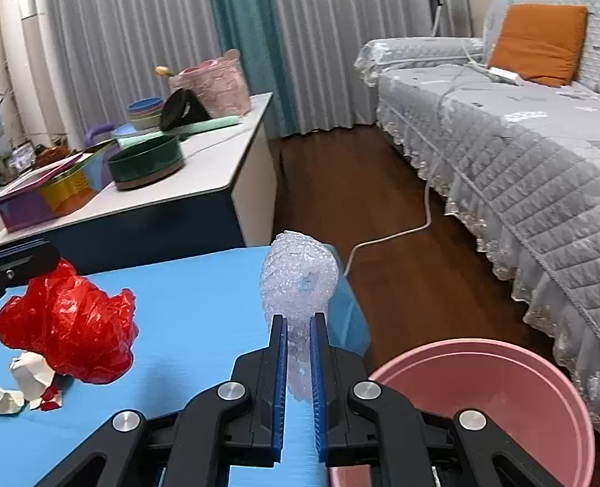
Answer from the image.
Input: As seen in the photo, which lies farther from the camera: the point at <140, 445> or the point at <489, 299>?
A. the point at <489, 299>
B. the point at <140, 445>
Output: A. the point at <489, 299>
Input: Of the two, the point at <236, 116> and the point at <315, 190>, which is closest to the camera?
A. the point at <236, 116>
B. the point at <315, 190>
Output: A. the point at <236, 116>
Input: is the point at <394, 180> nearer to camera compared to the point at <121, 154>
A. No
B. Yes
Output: A. No
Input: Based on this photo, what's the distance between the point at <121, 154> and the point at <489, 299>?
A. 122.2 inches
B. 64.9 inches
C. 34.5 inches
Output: C. 34.5 inches
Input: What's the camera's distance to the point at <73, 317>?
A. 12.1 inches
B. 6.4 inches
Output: B. 6.4 inches
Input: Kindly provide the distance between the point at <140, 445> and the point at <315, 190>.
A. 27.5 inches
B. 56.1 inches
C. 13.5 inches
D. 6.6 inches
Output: B. 56.1 inches
